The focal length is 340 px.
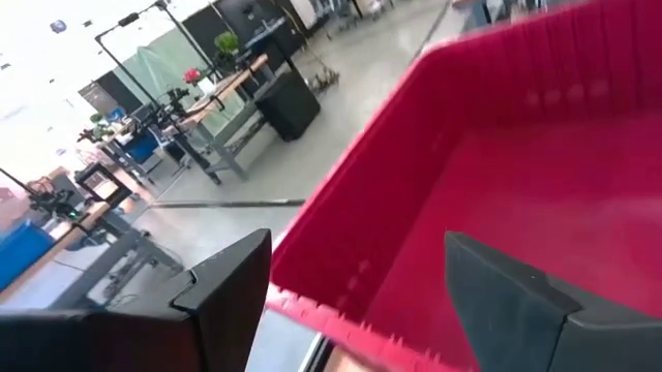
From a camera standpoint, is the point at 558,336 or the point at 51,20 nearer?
the point at 558,336

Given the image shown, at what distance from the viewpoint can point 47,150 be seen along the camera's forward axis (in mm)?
3603

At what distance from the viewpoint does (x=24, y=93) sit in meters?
3.540

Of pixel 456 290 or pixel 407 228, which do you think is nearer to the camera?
pixel 456 290

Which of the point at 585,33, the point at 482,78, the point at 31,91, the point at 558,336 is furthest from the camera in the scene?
the point at 31,91

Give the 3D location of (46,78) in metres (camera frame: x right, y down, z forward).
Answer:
(-3.154, -1.220, 3.637)

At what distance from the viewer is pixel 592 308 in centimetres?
6.0

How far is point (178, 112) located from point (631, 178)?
3.398 m

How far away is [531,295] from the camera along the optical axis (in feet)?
0.217

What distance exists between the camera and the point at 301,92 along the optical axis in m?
3.813

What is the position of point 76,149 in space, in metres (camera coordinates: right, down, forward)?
(-2.940, -0.454, 3.784)

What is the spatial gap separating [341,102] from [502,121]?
10.703 ft

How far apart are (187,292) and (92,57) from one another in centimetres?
496.4

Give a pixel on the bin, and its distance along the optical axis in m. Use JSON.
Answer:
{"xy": [497, 155], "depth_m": 0.626}

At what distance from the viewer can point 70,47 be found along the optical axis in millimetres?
3749

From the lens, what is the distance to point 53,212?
7.038 feet

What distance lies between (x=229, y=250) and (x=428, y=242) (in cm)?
51.6

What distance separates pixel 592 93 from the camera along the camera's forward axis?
0.548 metres
